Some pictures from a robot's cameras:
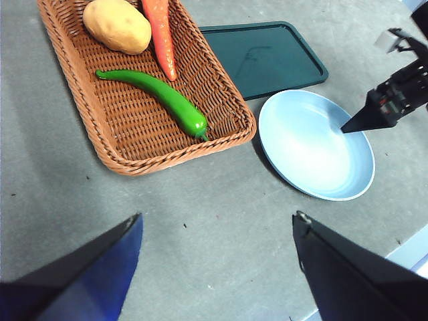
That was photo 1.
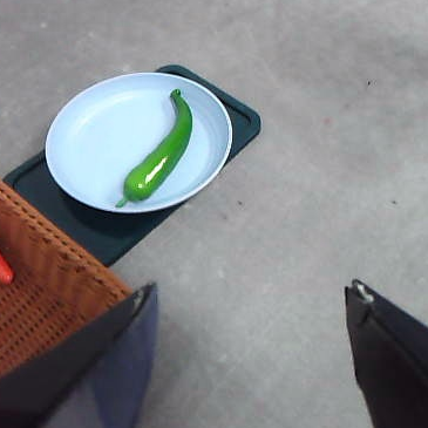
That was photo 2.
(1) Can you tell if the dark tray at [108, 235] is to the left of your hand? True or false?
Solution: True
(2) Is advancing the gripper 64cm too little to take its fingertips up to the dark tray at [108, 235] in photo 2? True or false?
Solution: False
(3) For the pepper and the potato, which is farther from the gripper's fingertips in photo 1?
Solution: potato
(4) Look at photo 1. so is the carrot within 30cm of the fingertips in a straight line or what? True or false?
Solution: False
